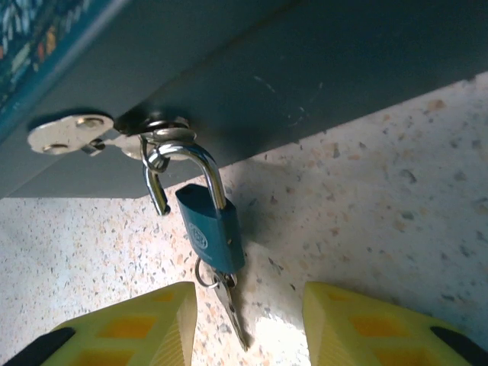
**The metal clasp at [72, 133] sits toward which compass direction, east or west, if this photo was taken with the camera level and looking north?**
west

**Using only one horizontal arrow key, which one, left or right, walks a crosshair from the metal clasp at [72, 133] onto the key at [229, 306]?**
right

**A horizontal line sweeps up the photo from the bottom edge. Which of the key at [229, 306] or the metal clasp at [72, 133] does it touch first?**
the key

